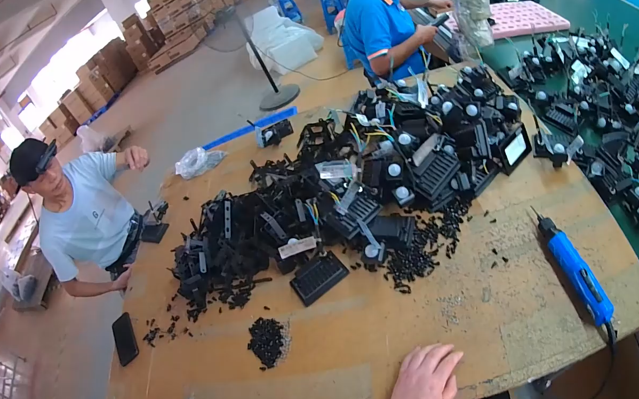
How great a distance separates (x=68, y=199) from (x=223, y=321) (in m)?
0.862

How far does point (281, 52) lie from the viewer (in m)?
3.393

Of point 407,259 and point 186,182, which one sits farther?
point 186,182

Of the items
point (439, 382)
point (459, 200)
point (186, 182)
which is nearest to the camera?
point (439, 382)

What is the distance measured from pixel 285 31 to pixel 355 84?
1.265 meters

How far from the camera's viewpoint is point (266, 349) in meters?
0.581

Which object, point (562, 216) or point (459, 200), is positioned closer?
point (562, 216)

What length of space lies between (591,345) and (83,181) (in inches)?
61.40

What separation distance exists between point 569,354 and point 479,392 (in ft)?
0.525

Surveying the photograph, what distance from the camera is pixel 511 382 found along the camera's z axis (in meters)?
0.383

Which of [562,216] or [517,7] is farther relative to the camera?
[517,7]

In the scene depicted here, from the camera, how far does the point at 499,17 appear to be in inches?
45.86

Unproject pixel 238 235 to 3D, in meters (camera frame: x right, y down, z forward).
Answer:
(-0.193, 0.084, 0.763)

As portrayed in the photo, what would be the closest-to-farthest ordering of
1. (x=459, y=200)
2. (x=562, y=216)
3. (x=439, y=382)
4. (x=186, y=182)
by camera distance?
1. (x=439, y=382)
2. (x=562, y=216)
3. (x=459, y=200)
4. (x=186, y=182)

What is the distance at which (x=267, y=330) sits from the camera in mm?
609

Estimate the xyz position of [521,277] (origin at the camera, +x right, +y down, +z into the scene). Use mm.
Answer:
(351, 135, 485)

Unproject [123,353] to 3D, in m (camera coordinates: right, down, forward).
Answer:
(-0.531, 0.399, 0.688)

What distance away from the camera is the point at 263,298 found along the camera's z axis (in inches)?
26.29

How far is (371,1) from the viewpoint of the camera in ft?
3.689

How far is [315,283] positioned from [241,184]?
454 millimetres

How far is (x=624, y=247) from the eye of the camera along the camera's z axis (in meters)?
0.418

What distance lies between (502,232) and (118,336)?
98.0 centimetres

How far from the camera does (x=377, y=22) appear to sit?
112.5 cm
